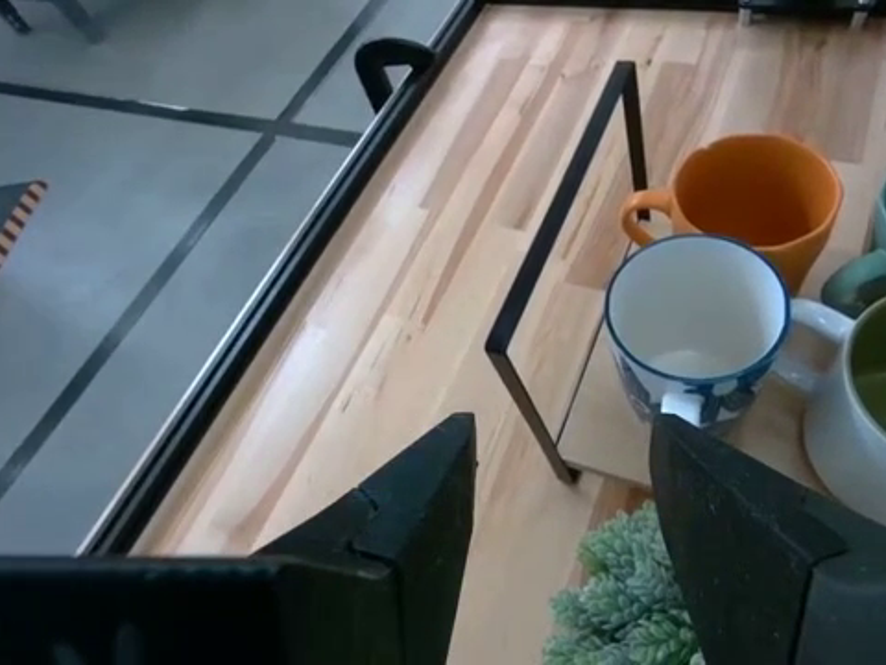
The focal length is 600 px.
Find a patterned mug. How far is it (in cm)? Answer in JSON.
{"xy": [694, 305], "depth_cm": 30.1}
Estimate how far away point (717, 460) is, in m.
0.084
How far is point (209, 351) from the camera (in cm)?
173.2
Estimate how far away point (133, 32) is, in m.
2.868
